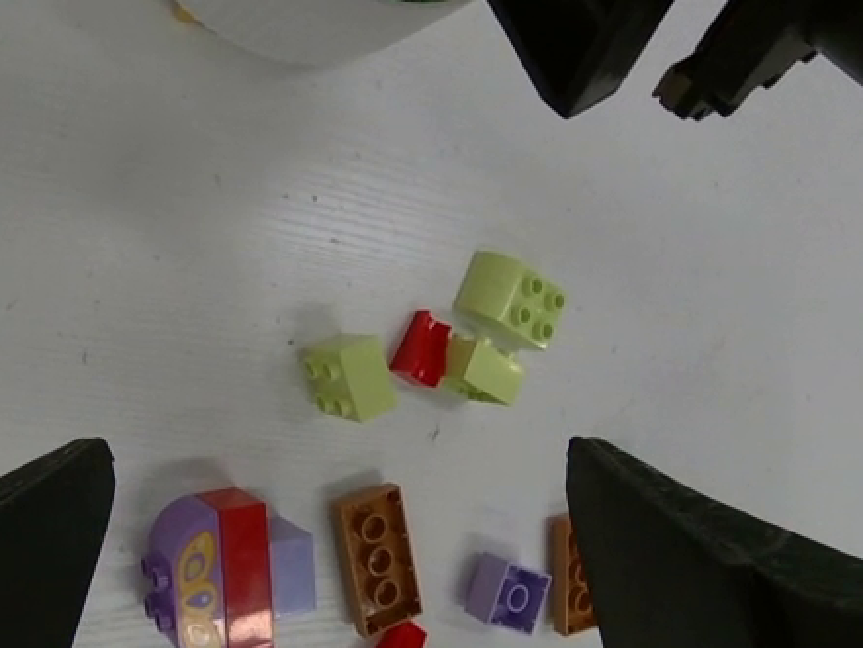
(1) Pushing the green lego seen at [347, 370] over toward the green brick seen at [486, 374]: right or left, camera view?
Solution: right
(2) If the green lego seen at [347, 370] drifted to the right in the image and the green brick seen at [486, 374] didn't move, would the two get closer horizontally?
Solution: yes
